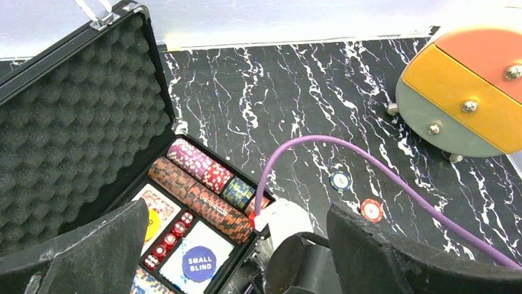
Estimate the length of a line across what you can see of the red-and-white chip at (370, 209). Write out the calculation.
True size ≈ 4.2 cm
Edges: (361, 204), (382, 215)
Size in pixels = sqrt((382 - 361)^2 + (215 - 204)^2) = 24 px
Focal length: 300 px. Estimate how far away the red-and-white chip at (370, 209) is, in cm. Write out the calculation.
Distance = focal length * true size / size in pixels = 300 * 4.2 / 24 = 52.5 cm
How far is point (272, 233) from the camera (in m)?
0.33
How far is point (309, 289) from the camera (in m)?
0.21
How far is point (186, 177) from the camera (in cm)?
45.4
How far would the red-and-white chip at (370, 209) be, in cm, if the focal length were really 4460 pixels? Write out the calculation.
Distance = focal length * true size / size in pixels = 4460 * 4.2 / 24 = 780.5 cm
